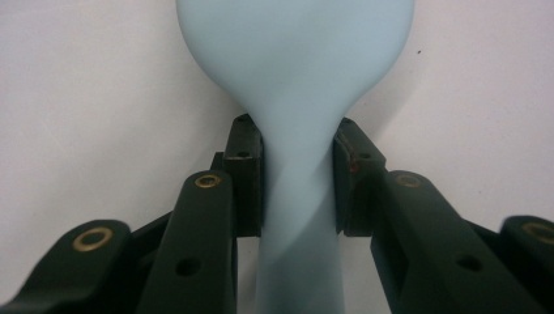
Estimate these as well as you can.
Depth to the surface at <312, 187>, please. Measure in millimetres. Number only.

85

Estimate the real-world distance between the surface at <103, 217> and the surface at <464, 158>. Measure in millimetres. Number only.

141

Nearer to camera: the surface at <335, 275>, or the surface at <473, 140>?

surface at <335, 275>

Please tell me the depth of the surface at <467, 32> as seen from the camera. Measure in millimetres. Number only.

120

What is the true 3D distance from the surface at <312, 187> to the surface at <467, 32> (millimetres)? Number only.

101

